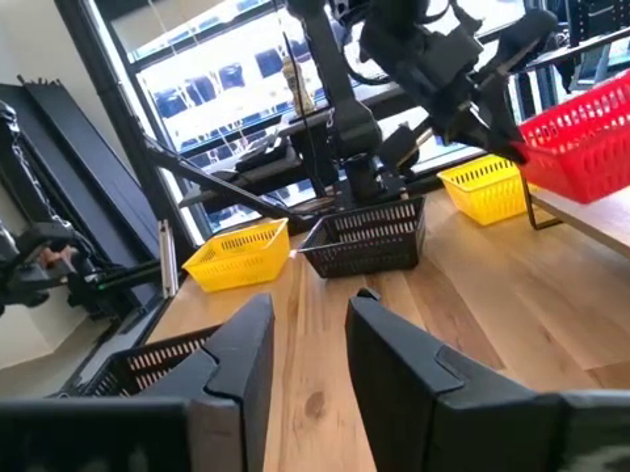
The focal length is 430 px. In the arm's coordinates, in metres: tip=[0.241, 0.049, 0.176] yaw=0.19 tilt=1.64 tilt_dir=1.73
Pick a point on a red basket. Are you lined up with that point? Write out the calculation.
Red basket: pixel (607, 139)
Spot straight below the gripper: below the image
Gap right in the image ≈ 0.257 m
Gap up in the image ≈ 0.256 m
Image right, in the arm's axes = (cos(yaw), sin(yaw)) = (cos(0.19), sin(0.19)) = (0.982, 0.189)
Image up, in the arm's axes = (-sin(yaw), cos(yaw)) = (-0.189, 0.982)
Move = gap right · image right + gap up · image up = 0.257 · (0.982, 0.189) + 0.256 · (-0.189, 0.982) = (0.204, 0.300) m
New position = tip + move = (0.241, 0.049) + (0.204, 0.300) = (0.445, 0.349) m
Distance to move = √(0.204² + 0.300²) = 0.363 m
Lined up (within 0.02 m)? 0.363 ≥ 0.02, so no
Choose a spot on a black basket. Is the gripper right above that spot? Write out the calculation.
Black basket: pixel (364, 241)
Spot straight below the gripper: below the image
Gap right in the image ≈ 0.060 m
Gap up in the image ≈ 0.396 m
Image right, in the arm's axes = (cos(yaw), sin(yaw)) = (cos(0.19), sin(0.19)) = (0.982, 0.189)
Image up, in the arm's axes = (-sin(yaw), cos(yaw)) = (-0.189, 0.982)
Move = gap right · image right + gap up · image up = 0.060 · (0.982, 0.189) + 0.396 · (-0.189, 0.982) = (-0.016, 0.400) m
New position = tip + move = (0.241, 0.049) + (-0.016, 0.400) = (0.225, 0.449) m
Distance to move = √((-0.016)² + 0.400²) = 0.400 m
Lined up (within 0.02 m)? 0.400 ≥ 0.02, so no
